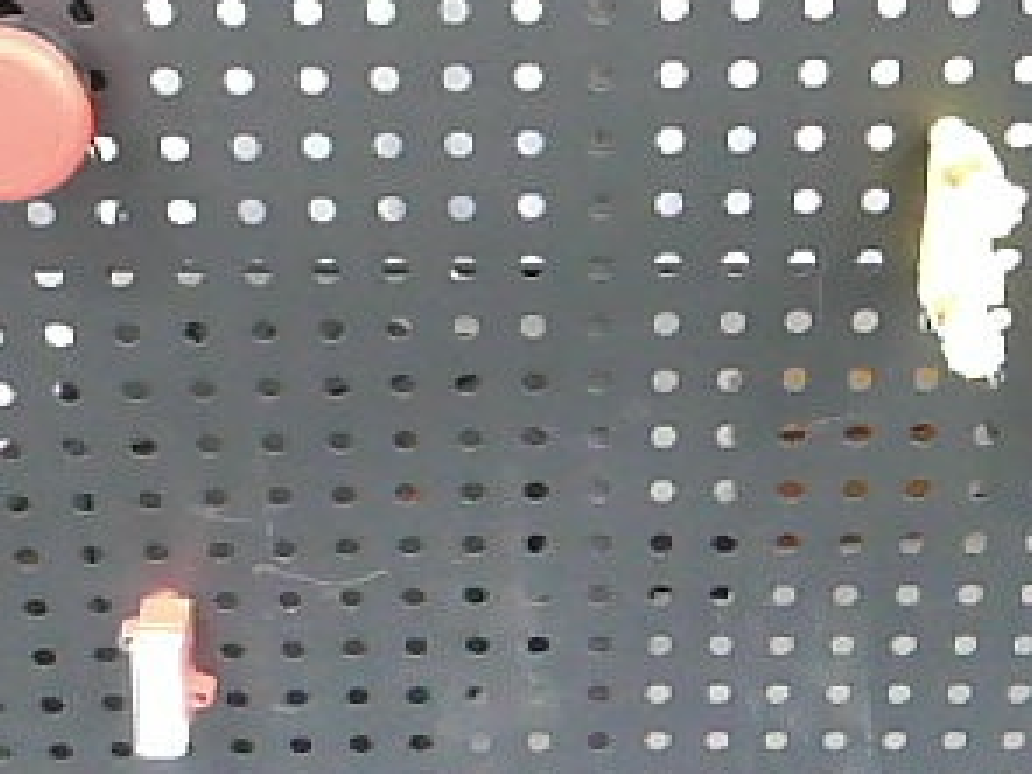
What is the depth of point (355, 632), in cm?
44.6
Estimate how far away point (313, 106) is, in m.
0.38
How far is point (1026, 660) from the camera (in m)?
0.45
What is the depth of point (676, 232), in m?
0.40
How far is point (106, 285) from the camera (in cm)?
39.7
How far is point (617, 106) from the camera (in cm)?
38.4
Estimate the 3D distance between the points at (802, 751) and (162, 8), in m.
0.26
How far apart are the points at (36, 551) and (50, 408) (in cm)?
4.2
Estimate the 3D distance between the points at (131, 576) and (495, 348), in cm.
11.3
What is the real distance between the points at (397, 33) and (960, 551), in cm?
19.2
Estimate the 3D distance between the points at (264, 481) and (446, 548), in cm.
4.9
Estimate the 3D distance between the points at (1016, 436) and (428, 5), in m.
0.18
